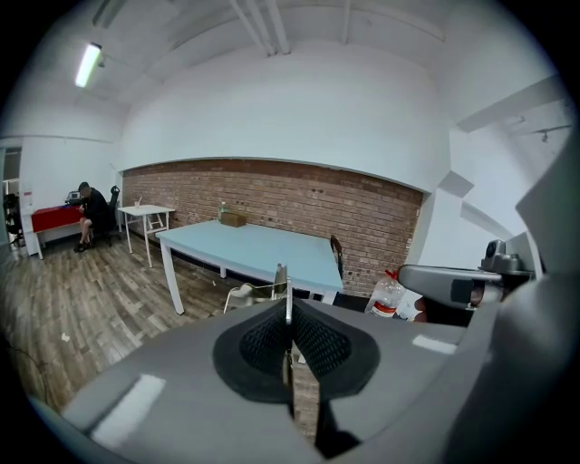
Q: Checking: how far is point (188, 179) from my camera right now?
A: 58.4 in
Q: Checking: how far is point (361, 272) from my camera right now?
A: 51.7 in
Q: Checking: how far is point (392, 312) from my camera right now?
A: 33.9 in
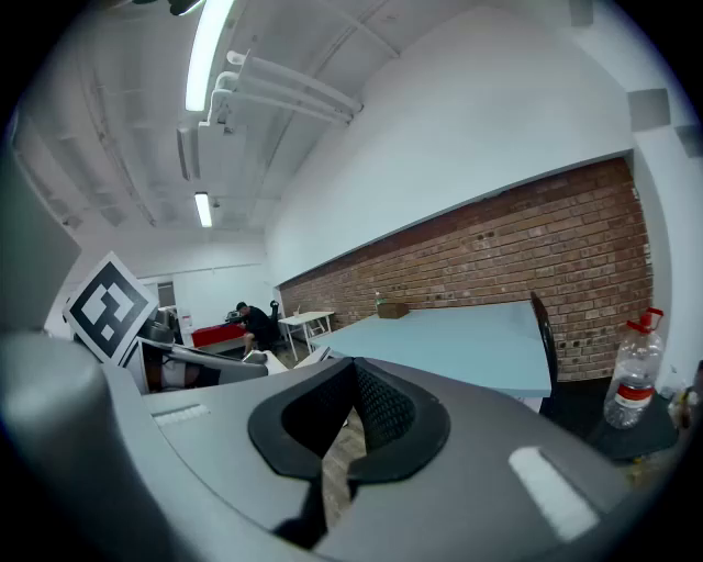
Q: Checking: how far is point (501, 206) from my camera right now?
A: 30.0 in
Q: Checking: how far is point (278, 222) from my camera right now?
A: 128.4 in
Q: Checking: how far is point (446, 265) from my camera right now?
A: 43.2 in
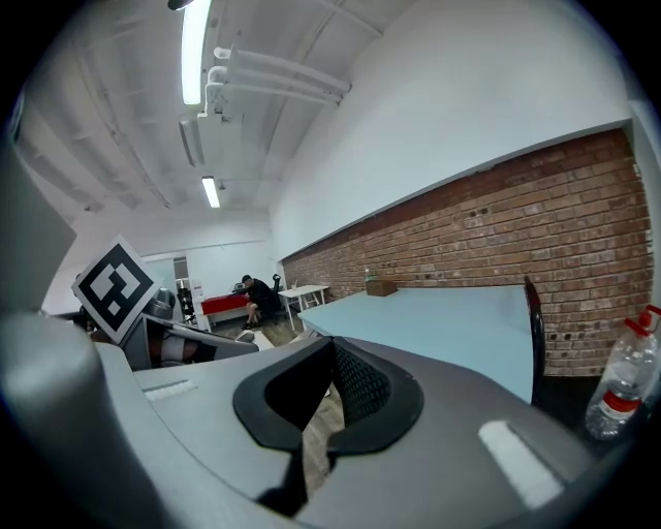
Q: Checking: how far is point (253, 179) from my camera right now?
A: 115.4 in
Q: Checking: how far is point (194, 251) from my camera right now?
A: 133.5 in
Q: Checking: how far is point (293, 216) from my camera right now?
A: 107.0 in
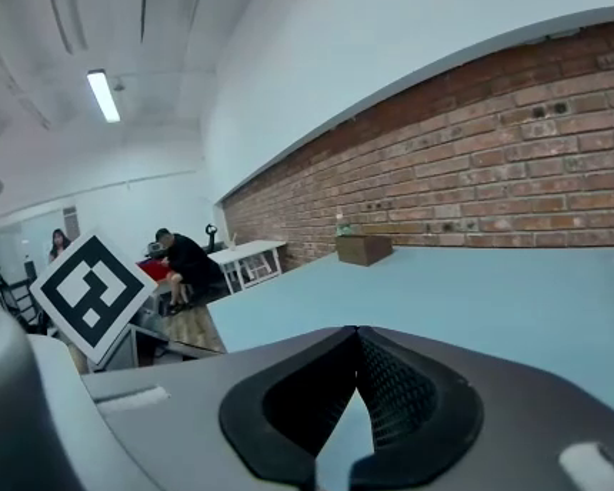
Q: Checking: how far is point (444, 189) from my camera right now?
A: 26.9 in
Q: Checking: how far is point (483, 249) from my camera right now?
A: 24.0 in
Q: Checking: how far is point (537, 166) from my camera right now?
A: 15.2 in
